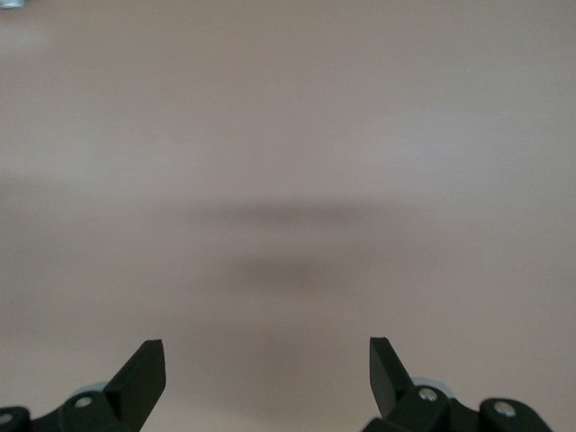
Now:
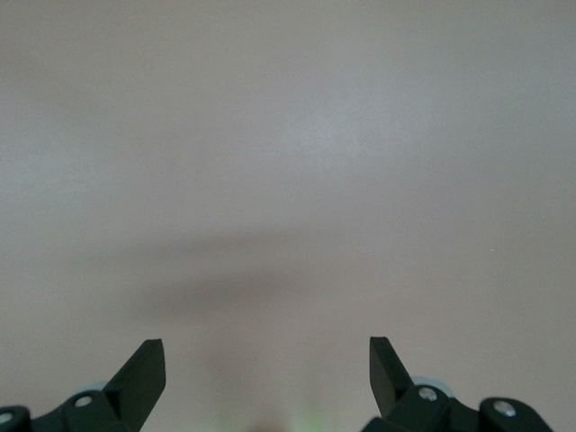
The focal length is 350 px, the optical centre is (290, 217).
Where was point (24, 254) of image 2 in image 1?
[72, 293]
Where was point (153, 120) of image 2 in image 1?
[229, 156]
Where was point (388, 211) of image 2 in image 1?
[547, 326]
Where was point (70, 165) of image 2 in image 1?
[129, 200]
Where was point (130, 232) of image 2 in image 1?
[187, 291]
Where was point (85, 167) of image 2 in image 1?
[145, 205]
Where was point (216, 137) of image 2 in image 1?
[307, 187]
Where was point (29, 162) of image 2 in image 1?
[87, 191]
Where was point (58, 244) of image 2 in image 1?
[107, 289]
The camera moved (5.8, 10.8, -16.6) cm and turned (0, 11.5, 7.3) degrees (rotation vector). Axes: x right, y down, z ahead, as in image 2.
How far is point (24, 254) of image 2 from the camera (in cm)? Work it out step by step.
In image 1: (72, 293)
Lens distortion: small
Corrected for the turn = (72, 293) rotated by (0, -11.5, -7.3) degrees = (-27, 342)
Parallax in y = 342 - 254 = 88 px
Pixels from centre = 342 - 217 = 125 px
Depth = (focal length * move down - pixels from centre * move ahead) / parallax = (350 * 10.8 - 125 * (-16.6)) / 88 = (3780 - (-2075)) / 88 = 5855 / 88 = 66.5 cm
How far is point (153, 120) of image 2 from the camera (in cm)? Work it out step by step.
In image 1: (229, 156)
Lens distortion: small
Corrected for the turn = (229, 156) rotated by (0, -11.5, -7.3) degrees = (145, 166)
Parallax in y = 166 - 120 = 46 px
Pixels from centre = 166 - 217 = -51 px
Depth = (focal length * move down - pixels from centre * move ahead) / parallax = (350 * 10.8 - (-51) * (-16.6)) / 46 = (3780 - 846.6) / 46 = 2933.4 / 46 = 63.8 cm
